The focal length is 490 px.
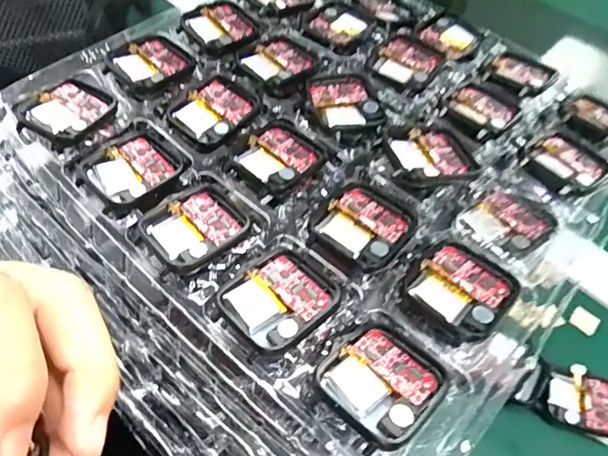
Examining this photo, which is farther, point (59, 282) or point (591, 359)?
point (591, 359)

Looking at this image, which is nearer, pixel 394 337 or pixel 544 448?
pixel 394 337

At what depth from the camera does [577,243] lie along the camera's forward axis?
0.396 meters

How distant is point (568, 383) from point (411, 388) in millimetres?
204

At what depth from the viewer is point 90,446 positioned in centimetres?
12.7

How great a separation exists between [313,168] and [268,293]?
7.0 centimetres

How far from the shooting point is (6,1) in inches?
14.01

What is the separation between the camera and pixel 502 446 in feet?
1.041

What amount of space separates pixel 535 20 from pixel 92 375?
736 mm

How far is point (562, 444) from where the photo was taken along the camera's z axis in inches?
12.73

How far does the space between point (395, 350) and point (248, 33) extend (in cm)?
20.5

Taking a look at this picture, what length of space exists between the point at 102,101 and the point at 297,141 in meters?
0.106

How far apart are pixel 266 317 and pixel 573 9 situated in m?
0.675

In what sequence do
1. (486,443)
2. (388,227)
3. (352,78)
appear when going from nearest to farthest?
(388,227)
(352,78)
(486,443)

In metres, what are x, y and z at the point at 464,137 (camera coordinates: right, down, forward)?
(0.080, -0.048, 0.273)

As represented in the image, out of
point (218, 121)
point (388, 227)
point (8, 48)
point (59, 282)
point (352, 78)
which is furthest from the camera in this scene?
point (8, 48)

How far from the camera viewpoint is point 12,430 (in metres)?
0.106

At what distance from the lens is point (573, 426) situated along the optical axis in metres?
0.328

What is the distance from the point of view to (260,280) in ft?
0.668

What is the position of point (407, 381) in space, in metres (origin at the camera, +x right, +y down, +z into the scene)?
(0.036, 0.055, 0.188)

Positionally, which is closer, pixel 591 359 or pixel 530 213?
pixel 530 213

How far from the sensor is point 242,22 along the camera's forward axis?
0.301m

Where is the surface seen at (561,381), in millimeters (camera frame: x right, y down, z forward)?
(157, 97, 344)
